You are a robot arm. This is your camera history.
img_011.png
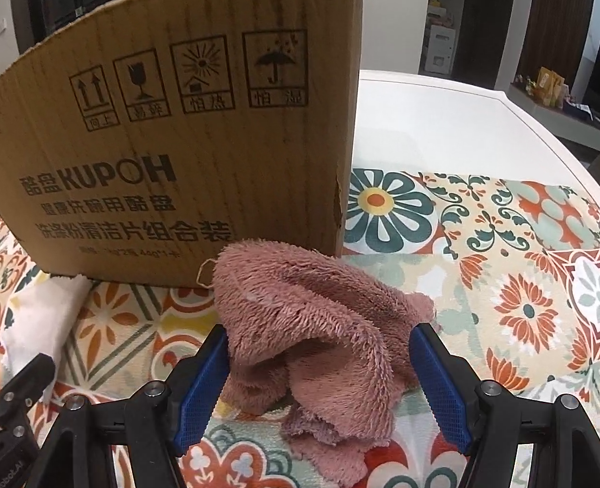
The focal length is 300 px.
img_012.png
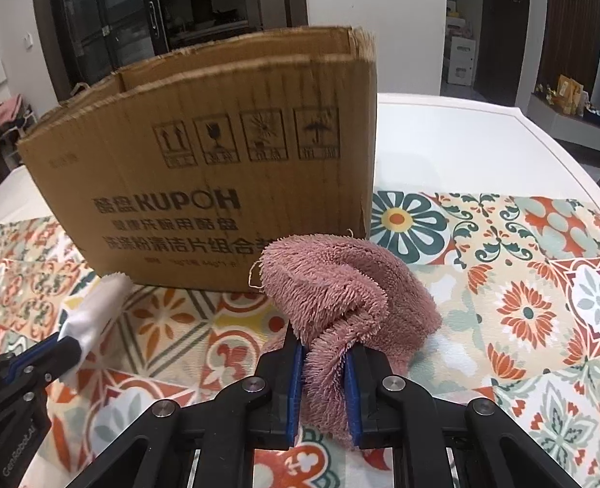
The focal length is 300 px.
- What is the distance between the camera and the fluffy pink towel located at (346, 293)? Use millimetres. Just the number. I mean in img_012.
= 95
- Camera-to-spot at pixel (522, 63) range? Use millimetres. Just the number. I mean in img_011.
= 1494
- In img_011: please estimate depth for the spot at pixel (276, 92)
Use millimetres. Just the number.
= 77
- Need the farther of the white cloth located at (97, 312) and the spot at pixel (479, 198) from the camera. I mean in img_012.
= spot at pixel (479, 198)
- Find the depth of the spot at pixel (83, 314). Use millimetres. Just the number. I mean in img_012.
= 148
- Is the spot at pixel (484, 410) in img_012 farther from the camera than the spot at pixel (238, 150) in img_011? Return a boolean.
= False
